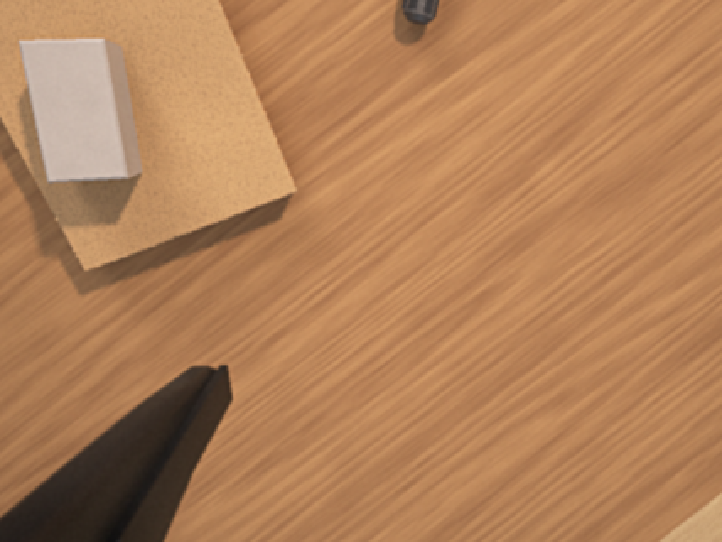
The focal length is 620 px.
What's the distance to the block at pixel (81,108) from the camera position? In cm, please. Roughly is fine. ~29 cm
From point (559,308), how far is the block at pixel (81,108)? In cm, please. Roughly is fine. ~31 cm
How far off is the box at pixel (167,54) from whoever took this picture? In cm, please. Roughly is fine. ~33 cm
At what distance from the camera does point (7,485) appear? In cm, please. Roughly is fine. ~40 cm
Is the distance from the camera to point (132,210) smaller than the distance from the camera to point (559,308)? Yes
